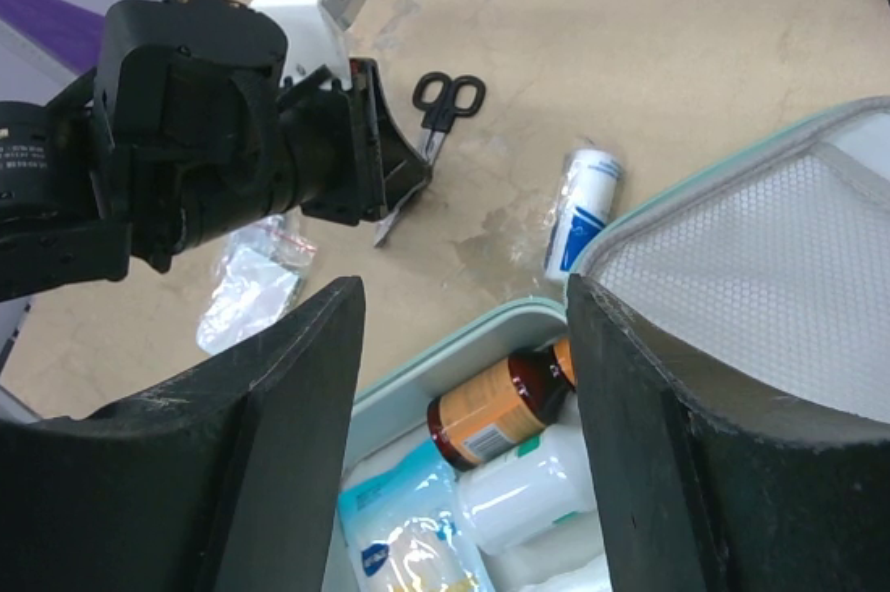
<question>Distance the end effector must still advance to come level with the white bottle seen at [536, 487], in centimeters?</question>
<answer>Estimated 1.7 cm.</answer>
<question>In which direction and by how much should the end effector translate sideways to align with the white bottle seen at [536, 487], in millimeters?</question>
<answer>36 mm right to line up with the white bottle seen at [536, 487].</answer>
